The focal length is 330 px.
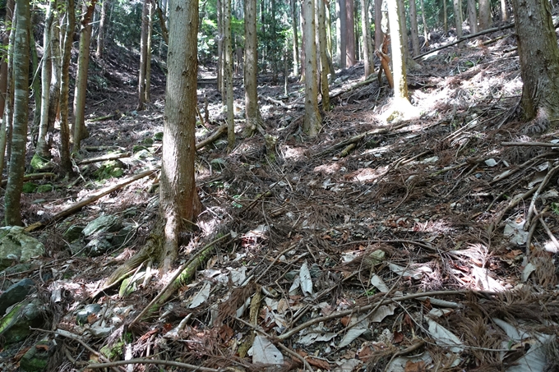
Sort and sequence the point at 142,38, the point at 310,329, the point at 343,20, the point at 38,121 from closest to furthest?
the point at 310,329
the point at 38,121
the point at 142,38
the point at 343,20

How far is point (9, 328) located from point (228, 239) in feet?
7.44

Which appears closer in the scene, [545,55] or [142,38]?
[545,55]

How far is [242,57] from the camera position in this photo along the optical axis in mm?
27359

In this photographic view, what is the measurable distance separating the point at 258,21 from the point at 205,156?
21.0 meters

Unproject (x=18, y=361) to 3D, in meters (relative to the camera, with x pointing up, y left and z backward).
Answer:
(-1.55, 2.30, -2.95)

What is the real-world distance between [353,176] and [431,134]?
5.33 ft

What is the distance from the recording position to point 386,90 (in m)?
9.20

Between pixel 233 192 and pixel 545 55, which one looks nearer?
pixel 545 55

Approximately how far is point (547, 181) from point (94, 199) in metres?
6.90

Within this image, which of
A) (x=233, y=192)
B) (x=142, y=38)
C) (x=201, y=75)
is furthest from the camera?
(x=201, y=75)

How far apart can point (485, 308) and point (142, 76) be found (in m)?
16.7

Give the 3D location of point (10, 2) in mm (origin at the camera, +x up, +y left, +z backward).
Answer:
(5258, 7723, -9586)

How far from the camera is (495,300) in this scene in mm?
2117

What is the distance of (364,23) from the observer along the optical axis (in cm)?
1355

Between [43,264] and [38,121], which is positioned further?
[38,121]

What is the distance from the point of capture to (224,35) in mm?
8258

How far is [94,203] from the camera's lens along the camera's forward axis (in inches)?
255

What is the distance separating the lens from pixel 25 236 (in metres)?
5.03

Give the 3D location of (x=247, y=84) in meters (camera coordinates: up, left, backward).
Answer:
(2.54, 0.80, -8.41)

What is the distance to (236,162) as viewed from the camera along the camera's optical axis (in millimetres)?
6770

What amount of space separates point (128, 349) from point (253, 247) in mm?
1564

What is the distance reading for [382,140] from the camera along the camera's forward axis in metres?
6.43
